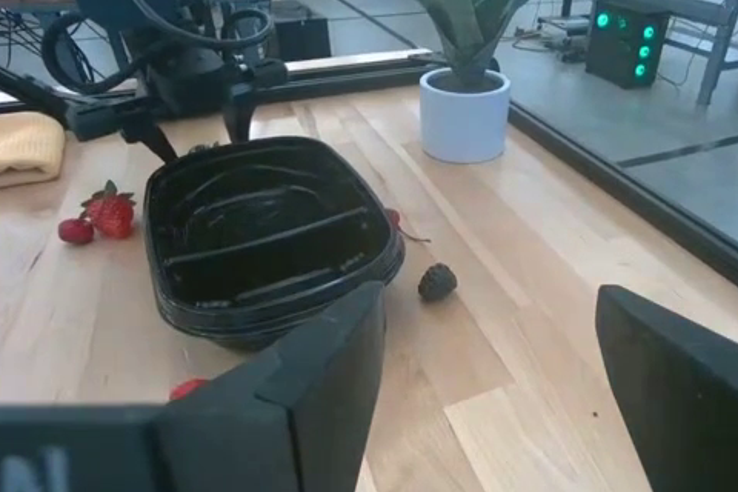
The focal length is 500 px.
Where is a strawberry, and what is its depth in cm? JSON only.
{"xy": [108, 211], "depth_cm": 40.3}
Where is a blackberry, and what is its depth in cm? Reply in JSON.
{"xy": [438, 282], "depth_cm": 34.9}
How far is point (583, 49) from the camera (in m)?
3.843
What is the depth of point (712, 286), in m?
0.373
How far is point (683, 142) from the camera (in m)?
2.608
